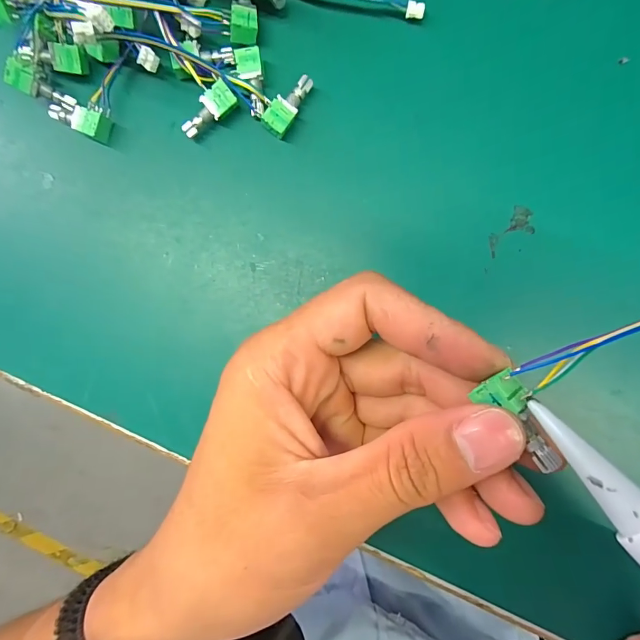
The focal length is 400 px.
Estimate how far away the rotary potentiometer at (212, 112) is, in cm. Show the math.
Edge pixels: (183, 132), (230, 89)
True span: about 2.9 cm
Apparent span = sqrt((230 - 183)^2 + (132 - 89)^2) = 64 px
Distance = focal length * true span / apparent span = 400 * 2.9 / 64 = 18.1 cm
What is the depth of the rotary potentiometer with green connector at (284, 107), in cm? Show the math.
Edge pixels: (307, 75), (269, 130)
True span: about 3.1 cm
Apparent span = sqrt((307 - 269)^2 + (130 - 75)^2) = 67 px
Distance = focal length * true span / apparent span = 400 * 3.1 / 67 = 18.5 cm
